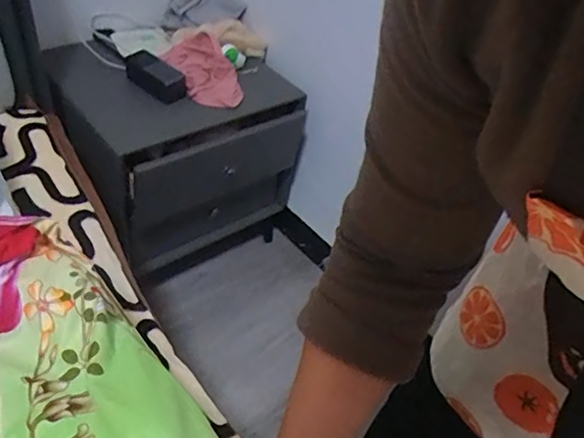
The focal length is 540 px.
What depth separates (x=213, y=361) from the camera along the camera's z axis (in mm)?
1203

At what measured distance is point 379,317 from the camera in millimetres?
393

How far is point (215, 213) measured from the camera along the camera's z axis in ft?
4.057

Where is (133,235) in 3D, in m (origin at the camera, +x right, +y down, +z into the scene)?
(-0.325, 0.034, 1.090)

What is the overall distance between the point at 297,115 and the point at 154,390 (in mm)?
877

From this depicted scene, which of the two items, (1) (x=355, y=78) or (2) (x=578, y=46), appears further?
(1) (x=355, y=78)

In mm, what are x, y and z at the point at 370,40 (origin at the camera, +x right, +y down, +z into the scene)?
(222, -510, 1568)

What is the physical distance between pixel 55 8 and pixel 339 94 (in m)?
0.765

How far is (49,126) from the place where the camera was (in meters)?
0.883

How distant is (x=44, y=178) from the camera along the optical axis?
2.588 ft

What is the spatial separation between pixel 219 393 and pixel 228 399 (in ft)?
0.076

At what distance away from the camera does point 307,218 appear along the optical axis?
1542 mm

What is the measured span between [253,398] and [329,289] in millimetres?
837

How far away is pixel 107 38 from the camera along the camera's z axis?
1241 millimetres

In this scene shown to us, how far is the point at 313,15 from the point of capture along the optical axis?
1.446m

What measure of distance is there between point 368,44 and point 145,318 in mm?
1146

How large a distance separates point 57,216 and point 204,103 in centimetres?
44.1

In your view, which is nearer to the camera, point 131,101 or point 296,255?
point 131,101

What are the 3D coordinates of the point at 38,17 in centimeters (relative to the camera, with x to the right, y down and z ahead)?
(-46.7, -37.0, 96.8)

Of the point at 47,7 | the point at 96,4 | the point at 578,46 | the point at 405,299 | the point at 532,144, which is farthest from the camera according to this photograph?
the point at 96,4

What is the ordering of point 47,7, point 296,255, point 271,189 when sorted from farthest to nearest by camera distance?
point 296,255 → point 271,189 → point 47,7

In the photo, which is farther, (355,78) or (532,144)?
(355,78)

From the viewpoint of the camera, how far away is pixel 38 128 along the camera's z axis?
0.865 metres
